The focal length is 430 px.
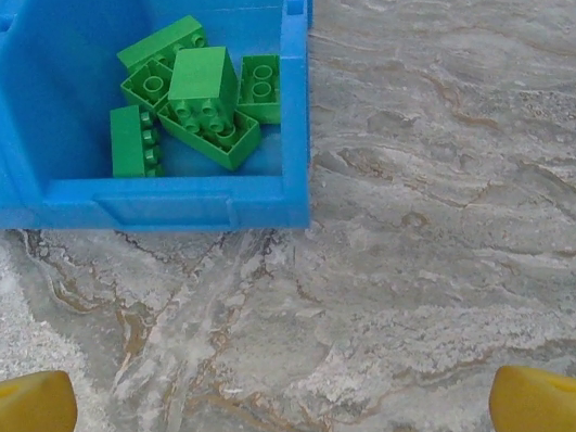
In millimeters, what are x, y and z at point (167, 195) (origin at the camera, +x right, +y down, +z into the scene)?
(-63, -10, 219)

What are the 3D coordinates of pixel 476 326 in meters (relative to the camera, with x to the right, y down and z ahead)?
(0.101, 0.059, 0.227)

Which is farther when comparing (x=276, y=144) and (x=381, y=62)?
(x=381, y=62)

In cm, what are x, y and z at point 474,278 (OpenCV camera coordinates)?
(10.6, 3.5, 24.0)

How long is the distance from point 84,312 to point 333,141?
193mm

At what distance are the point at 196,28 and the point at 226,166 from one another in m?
0.113

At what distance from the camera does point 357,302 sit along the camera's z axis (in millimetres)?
238

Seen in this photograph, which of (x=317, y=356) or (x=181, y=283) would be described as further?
(x=181, y=283)

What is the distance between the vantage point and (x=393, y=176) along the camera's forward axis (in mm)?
278

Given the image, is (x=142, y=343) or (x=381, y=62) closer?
(x=142, y=343)

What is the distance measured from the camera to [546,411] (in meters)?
0.076

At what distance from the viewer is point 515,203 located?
0.261 m

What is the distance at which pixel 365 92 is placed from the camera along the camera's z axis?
31.5 cm

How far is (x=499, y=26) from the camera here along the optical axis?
1.111ft

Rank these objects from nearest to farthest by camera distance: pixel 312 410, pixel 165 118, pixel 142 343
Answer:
pixel 312 410 → pixel 142 343 → pixel 165 118

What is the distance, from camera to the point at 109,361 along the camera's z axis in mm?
231

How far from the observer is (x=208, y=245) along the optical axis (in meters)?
0.263

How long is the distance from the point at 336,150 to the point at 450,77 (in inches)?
4.20

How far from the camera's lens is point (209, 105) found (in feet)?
0.815

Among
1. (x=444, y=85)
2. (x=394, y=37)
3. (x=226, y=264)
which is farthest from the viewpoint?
(x=394, y=37)

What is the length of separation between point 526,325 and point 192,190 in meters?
0.191

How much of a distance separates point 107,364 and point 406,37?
31.6 cm

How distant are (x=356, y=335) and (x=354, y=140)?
0.134 metres
